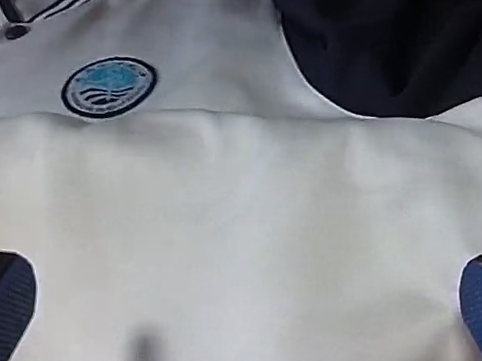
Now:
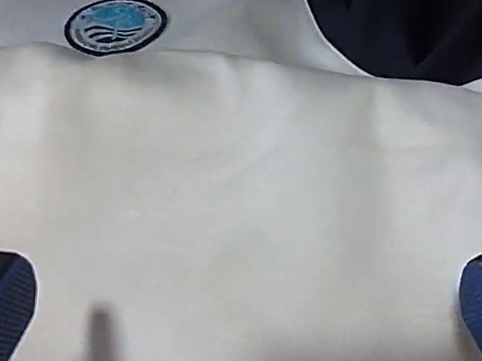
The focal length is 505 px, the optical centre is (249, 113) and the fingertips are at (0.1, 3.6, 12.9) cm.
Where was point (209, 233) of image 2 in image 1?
[204, 280]
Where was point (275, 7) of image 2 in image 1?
[256, 55]
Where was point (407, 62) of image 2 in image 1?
[385, 96]
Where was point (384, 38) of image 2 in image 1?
[361, 76]
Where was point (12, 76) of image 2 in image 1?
[15, 146]
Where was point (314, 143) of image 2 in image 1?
[295, 190]
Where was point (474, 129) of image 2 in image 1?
[445, 159]
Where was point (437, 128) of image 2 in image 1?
[410, 163]
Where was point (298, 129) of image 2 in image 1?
[279, 178]
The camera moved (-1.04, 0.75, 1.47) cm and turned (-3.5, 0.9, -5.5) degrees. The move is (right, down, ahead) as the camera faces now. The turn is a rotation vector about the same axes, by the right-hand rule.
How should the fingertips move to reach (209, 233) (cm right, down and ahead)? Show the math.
Match in image 1: (204, 280)
Lens distortion: too large to triangulate
Depth by eye ≈ 15.1 cm
Right of the camera = (x - centre x) · depth / focal length = (209 - 249) · 15.1 / 505 = -1.2 cm
Down from the camera = (y - centre y) · depth / focal length = (233 - 113) · 15.1 / 505 = 3.6 cm
From the fingertips = (right, down, depth) - fingertips = (-1.2, 3.6, 15.1) - (0.1, 3.6, 12.9) = (-1.3, 0.0, 2.2) cm
If I closed now, would that point be between the fingertips? no
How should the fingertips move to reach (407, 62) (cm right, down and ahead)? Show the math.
Match in image 1: (385, 96)
Lens distortion: too large to triangulate
Depth by eye ≈ 23.3 cm
Right of the camera ≈ 7.6 cm
Down from the camera ≈ -2.4 cm
From the fingertips = (right, down, depth) - fingertips = (7.6, -2.4, 23.3) - (0.1, 3.6, 12.9) = (7.5, -6.0, 10.4) cm
If I closed now, would that point be between the fingertips? no
